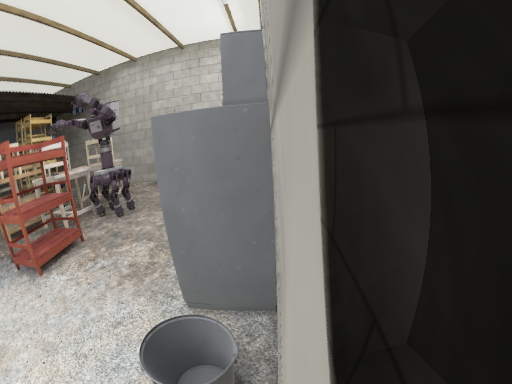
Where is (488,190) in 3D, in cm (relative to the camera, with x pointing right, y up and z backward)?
(10.9, 0.1, -6.4)

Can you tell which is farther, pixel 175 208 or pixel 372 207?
pixel 175 208

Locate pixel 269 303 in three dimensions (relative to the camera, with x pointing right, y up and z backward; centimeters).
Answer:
(6.2, -51.0, -93.1)

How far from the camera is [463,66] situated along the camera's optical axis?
6.5 centimetres

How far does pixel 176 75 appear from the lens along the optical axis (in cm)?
412.2

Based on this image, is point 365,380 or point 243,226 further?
point 243,226

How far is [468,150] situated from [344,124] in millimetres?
217

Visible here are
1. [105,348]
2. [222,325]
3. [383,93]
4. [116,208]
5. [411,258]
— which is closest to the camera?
[411,258]

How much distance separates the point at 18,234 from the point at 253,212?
3.357m

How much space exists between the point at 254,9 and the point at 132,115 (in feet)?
11.369

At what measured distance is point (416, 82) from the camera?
0.366 feet

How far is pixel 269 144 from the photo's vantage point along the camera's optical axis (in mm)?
758

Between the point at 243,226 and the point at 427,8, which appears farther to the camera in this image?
the point at 243,226

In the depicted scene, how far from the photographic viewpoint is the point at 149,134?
447.9 cm

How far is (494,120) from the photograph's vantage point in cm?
5.4

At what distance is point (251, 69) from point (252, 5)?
320.1cm

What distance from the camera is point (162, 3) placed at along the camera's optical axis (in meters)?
2.233

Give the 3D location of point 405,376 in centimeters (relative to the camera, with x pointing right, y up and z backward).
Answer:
(11.9, -14.7, -10.4)

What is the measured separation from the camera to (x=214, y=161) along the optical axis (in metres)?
0.785

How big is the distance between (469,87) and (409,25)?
0.233 feet

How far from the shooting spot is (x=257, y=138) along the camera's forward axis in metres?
0.755

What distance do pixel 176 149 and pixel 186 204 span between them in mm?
214

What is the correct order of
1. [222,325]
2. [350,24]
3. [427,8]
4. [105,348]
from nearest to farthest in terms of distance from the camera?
[427,8]
[350,24]
[222,325]
[105,348]
